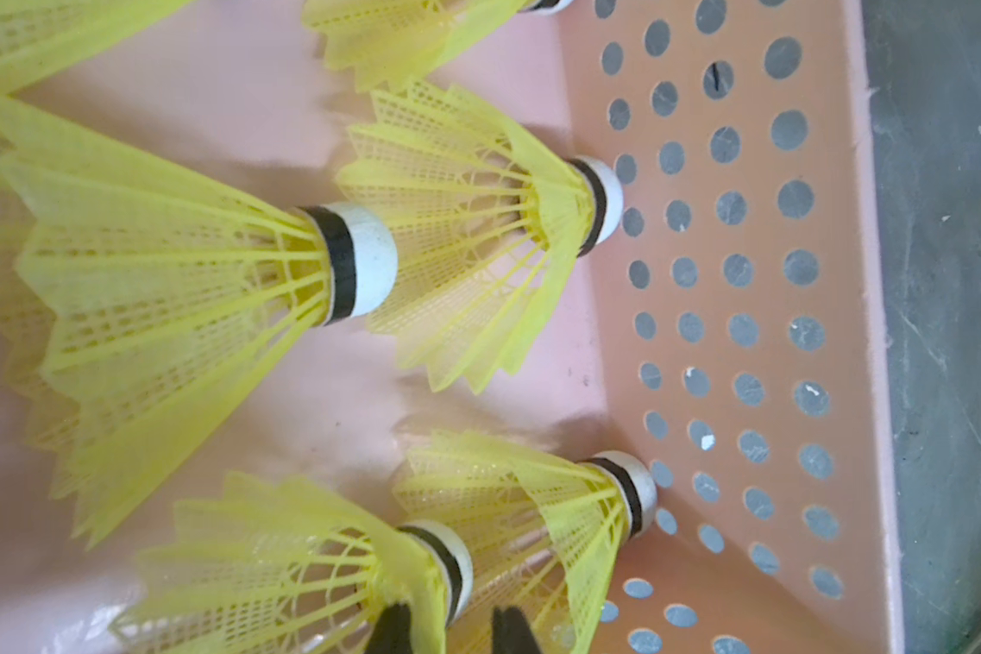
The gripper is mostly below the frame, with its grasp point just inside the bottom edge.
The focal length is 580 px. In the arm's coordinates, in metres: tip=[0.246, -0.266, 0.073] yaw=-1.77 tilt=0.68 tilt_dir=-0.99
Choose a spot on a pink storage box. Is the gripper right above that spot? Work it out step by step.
Pink storage box: at (731, 186)
Where the gripper would land: (437, 633)
Error right in the image ~ 0.088 m
Error up in the image ~ 0.079 m
Image right, in the arm's axes = (cos(yaw), sin(yaw)) = (cos(-1.77), sin(-1.77)) = (-0.198, -0.980)
Image up, in the arm's axes = (-sin(yaw), cos(yaw)) = (0.980, -0.198)
Move = error right * image right + error up * image up = 0.088 * (-0.198, -0.980) + 0.079 * (0.980, -0.198) = (0.060, -0.102) m
Goal = tip + move = (0.246, -0.266) + (0.060, -0.102) = (0.306, -0.368) m
Length of the move = sqrt(0.060**2 + (-0.102)**2) = 0.118 m
Lined up (within 0.02 m)? 0.118 >= 0.02, so no
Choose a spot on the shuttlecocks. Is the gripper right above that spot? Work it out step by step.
Shuttlecocks: at (147, 313)
Where the gripper would land: (437, 633)
Error right in the image ~ -0.042 m
Error up in the image ~ 0.051 m
Image right, in the arm's axes = (cos(yaw), sin(yaw)) = (cos(-1.77), sin(-1.77)) = (-0.198, -0.980)
Image up, in the arm's axes = (-sin(yaw), cos(yaw)) = (0.980, -0.198)
Move = error right * image right + error up * image up = -0.042 * (-0.198, -0.980) + 0.051 * (0.980, -0.198) = (0.058, 0.031) m
Goal = tip + move = (0.246, -0.266) + (0.058, 0.031) = (0.304, -0.235) m
Length of the move = sqrt(0.058**2 + 0.031**2) = 0.066 m
Lined up (within 0.02 m)? 0.066 >= 0.02, so no
